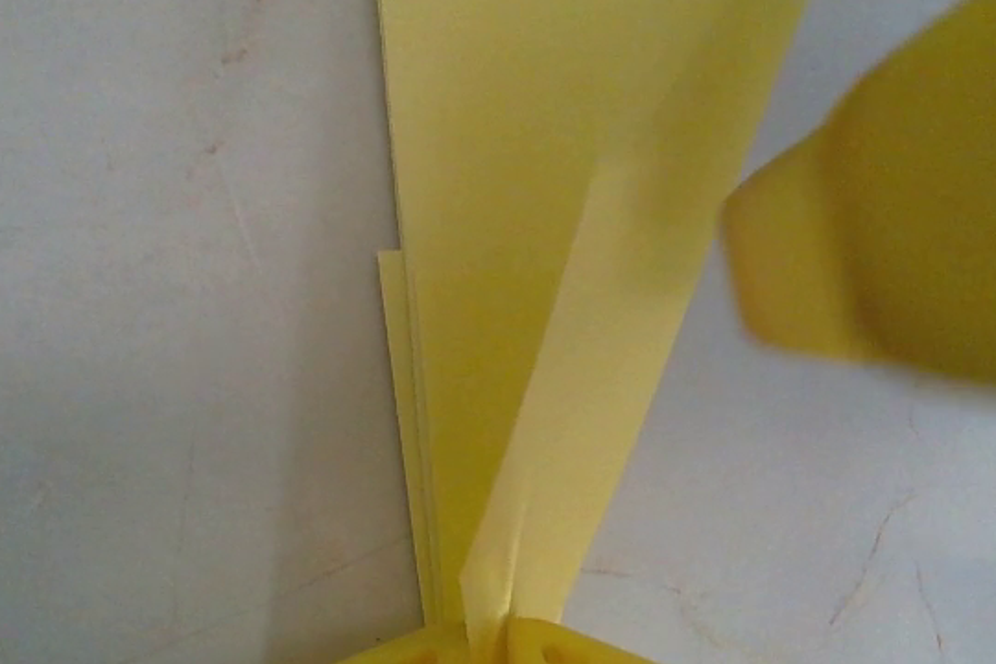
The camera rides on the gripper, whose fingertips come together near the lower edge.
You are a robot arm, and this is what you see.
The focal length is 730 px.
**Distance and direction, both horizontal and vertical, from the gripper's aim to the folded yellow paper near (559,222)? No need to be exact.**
Right 0 in, up 2 in

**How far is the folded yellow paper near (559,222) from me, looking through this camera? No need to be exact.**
Approx. 4 in

